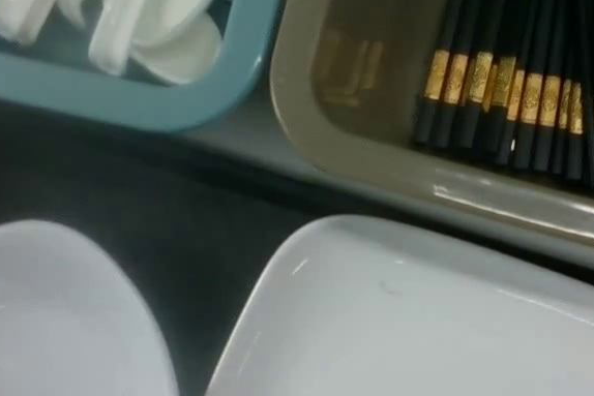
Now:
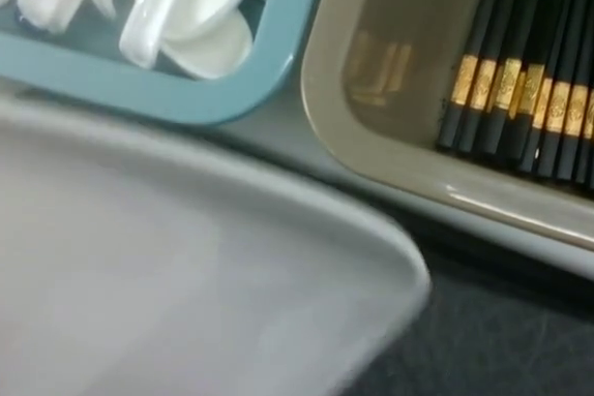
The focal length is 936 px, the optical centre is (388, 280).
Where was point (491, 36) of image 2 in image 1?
[462, 30]
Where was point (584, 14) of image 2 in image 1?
[554, 5]
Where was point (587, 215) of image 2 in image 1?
[563, 207]
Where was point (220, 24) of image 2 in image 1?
[190, 28]
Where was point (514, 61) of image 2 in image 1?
[486, 54]
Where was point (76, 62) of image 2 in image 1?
[46, 73]
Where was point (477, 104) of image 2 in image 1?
[451, 99]
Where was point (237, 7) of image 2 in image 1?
[206, 11]
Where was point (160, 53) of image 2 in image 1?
[131, 60]
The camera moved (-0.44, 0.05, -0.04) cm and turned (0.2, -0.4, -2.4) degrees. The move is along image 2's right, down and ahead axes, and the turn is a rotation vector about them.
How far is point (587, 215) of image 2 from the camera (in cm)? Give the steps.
In image 1: (563, 207)
Lens distortion: small
Without the rotation = (563, 207) rotated by (-0.2, 0.4, 2.4) degrees = (573, 218)
Disparity in x = 573 - 587 = -14 px
Pixels from centre = 573 - 388 = 185 px
Depth = (focal length * move right - pixels from centre * move ahead) / disparity = (936 * (-0.44) - 185 * (-0.04)) / (-14) = (-411.84 - (-7.4)) / (-14) = -404.44 / (-14) = 28.9 cm
